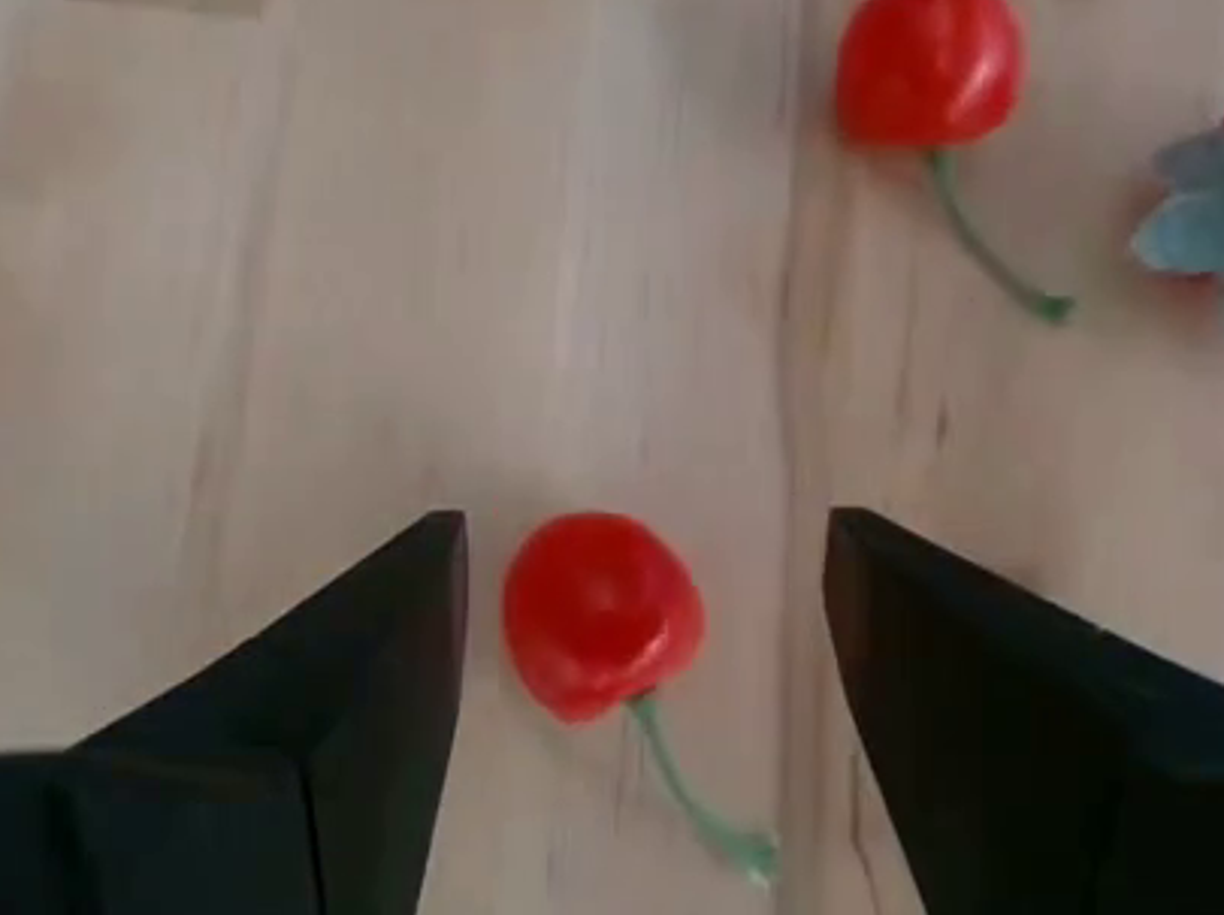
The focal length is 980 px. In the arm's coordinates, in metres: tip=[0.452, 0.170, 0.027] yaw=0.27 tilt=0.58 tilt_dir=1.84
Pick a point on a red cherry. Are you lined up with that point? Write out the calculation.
Red cherry: at (596, 611)
Going straight down, the gripper lands at: (645, 555)
Gap right in the picture: about -0.006 m
Gap up in the picture: about -0.007 m
Picture right, in the arm's axes = (cos(yaw), sin(yaw)) = (cos(0.27), sin(0.27)) = (0.964, 0.267)
Picture up, in the arm's axes = (-sin(yaw), cos(yaw)) = (-0.267, 0.964)
Move = gap right * picture right + gap up * picture up = -0.006 * (0.964, 0.267) + (-0.007) * (-0.267, 0.964) = (-0.004, -0.008) m
Goal = tip + move = (0.452, 0.170) + (-0.004, -0.008) = (0.448, 0.162) m
Distance to move = sqrt((-0.004)^2 + (-0.008)^2) = 0.009 m
Lined up (within 0.02 m)? 0.009 < 0.02, so yes
